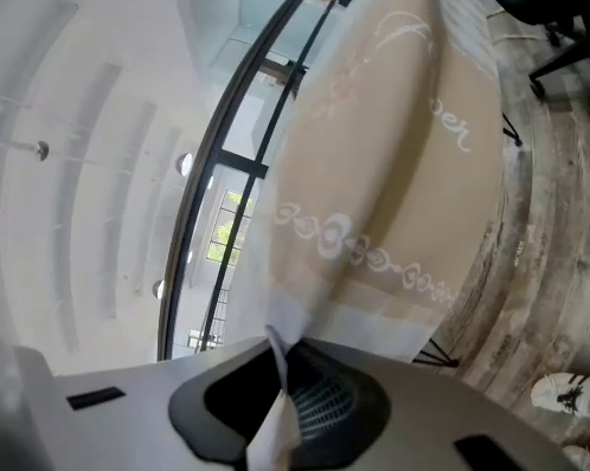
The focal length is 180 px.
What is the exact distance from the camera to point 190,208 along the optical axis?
2.013 feet

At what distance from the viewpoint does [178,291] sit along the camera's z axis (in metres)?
0.65

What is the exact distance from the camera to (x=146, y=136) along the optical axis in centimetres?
290.0

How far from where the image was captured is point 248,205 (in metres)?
0.71

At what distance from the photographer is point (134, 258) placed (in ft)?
11.55

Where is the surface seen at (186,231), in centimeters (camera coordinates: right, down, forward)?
(-41.6, -2.1, 62.6)

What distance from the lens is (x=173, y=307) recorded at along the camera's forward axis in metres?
0.65

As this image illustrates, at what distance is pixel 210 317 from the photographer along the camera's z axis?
2.356 ft

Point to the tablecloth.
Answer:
[399,185]

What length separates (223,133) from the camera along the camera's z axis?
619mm
